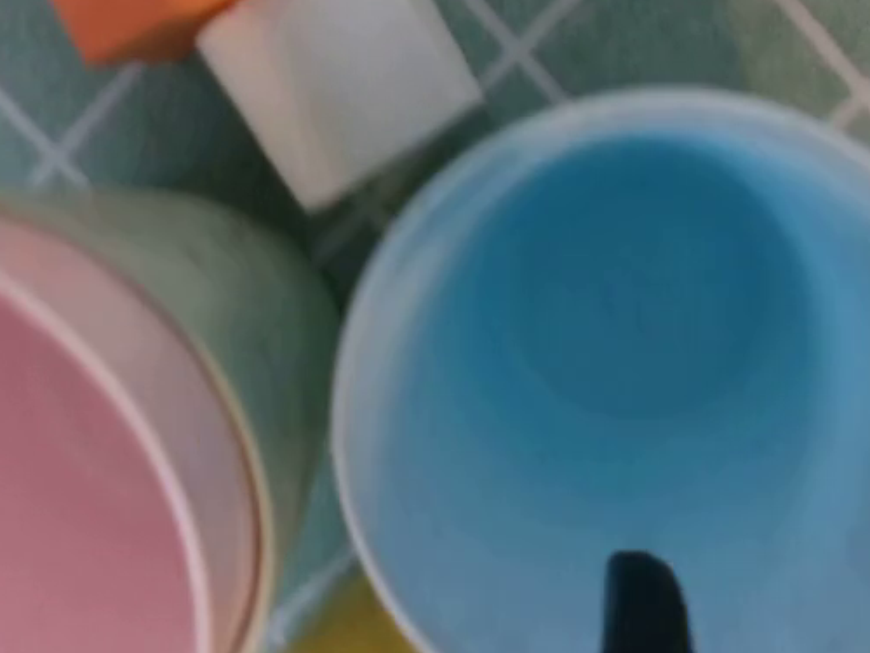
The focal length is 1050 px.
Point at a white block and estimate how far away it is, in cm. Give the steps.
Pixel: (341, 54)
Edges: (247, 123), (433, 2)
Apparent size = sqrt((433 - 247)^2 + (123 - 2)^2) = 222 px
Real size: about 3.6 cm
Depth = focal length * real size / apparent size = 1050 * 3.6 / 222 = 17.0 cm
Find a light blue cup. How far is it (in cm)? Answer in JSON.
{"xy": [670, 397], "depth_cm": 19.7}
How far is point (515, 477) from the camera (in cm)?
17.2
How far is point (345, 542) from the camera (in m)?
0.219
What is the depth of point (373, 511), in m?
0.140
